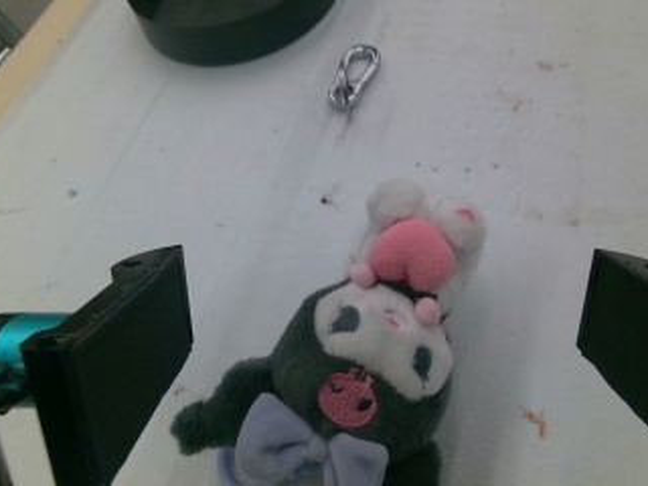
**How far is point x=553, y=379 to the small stuffed toy at x=371, y=355?**
Straight-line distance, point x=553, y=379 to the small stuffed toy at x=371, y=355: 8.8 cm.

**please estimate depth for point x=229, y=306**
The camera is separated from point x=229, y=306 by 21.7 cm.

**Where along the depth axis is point x=302, y=256, counting from the camera?**
The depth of point x=302, y=256 is 22.1 cm.

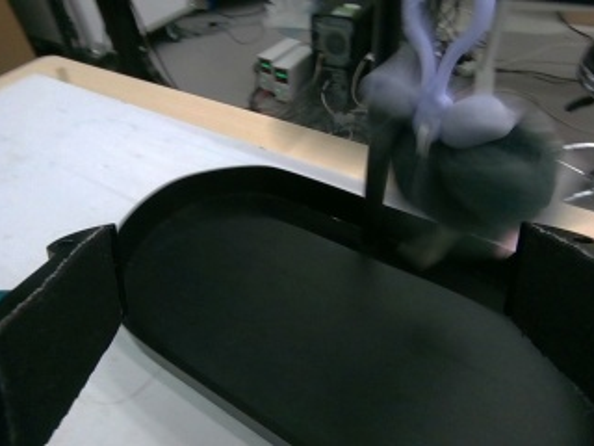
**How far is the dangling pouch at x=459, y=158 to point x=516, y=350?**
Straight-line distance, the dangling pouch at x=459, y=158 to point x=516, y=350: 12.5 cm.

**please estimate depth for the dangling pouch at x=459, y=158**
The camera is separated from the dangling pouch at x=459, y=158 by 16.9 cm.

**Where along the depth axis is point x=62, y=378, counting from the camera?**
The depth of point x=62, y=378 is 6.5 cm.

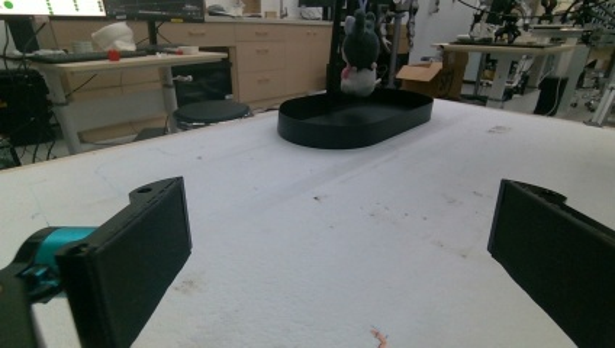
**How far is the toy at x=360, y=54 to point x=303, y=316?**
Straight-line distance, the toy at x=360, y=54 to point x=303, y=316: 40.2 cm.

**please estimate depth for the toy at x=360, y=54**
The camera is separated from the toy at x=360, y=54 by 46.6 cm.

**Where along the depth axis is point x=279, y=319, counting from the camera?**
The depth of point x=279, y=319 is 16.0 cm.

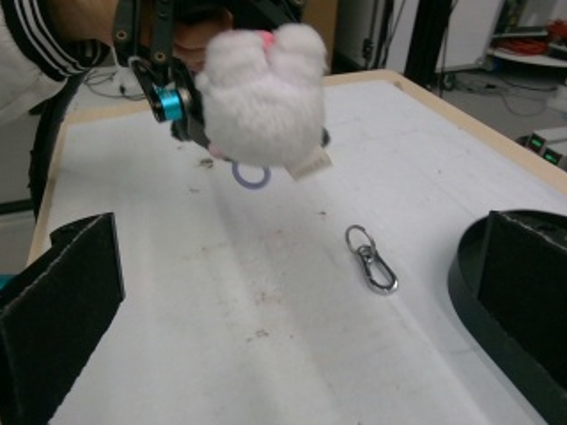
**How far is point x=229, y=41 to the metal clasp at x=369, y=259?**
Straight-line distance, point x=229, y=41 to the metal clasp at x=369, y=259: 23.1 cm.

**please estimate depth for the metal clasp at x=369, y=259**
The camera is separated from the metal clasp at x=369, y=259 by 32.4 cm.

**Where along the depth axis is point x=34, y=32, counting from the camera?**
The depth of point x=34, y=32 is 25.2 cm.

